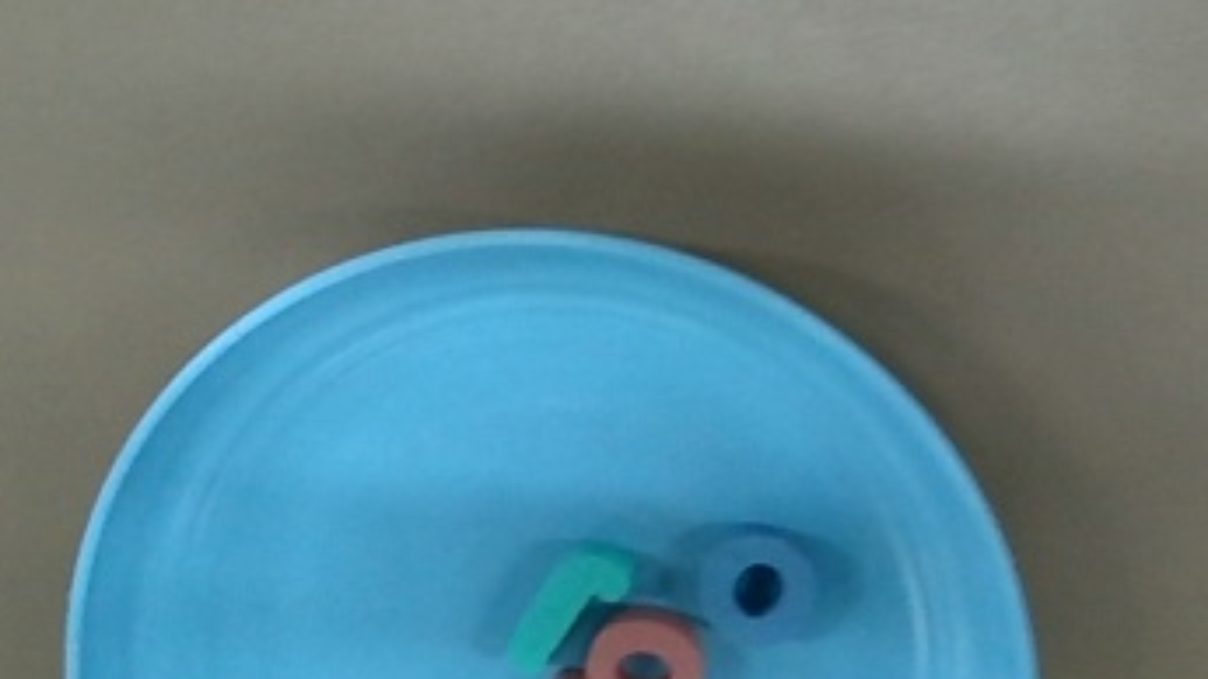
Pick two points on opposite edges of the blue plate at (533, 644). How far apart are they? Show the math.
Physical size: about 19.5 cm
Edges: (68, 644), (1027, 644)
Size in pixels = 1027 - 68 = 959 px
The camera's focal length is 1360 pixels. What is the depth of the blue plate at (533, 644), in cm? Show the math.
Distance from the camera = focal length * physical size / size in pixels = 1360 * 19.5 / 959 = 27.7 cm
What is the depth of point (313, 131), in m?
0.287
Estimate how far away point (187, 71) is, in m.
0.287
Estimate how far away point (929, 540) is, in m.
0.276
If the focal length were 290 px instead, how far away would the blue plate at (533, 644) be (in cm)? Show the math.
Distance from the camera = focal length * physical size / size in pixels = 290 * 19.5 / 959 = 5.9 cm
